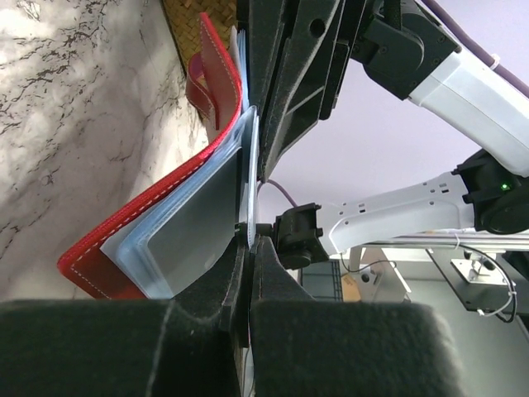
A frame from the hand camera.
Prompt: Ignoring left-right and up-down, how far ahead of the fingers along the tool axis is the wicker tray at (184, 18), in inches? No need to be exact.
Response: 8in.

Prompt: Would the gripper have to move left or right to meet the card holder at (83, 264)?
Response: Left.

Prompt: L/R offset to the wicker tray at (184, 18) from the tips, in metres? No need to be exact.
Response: Left by 0.06m.

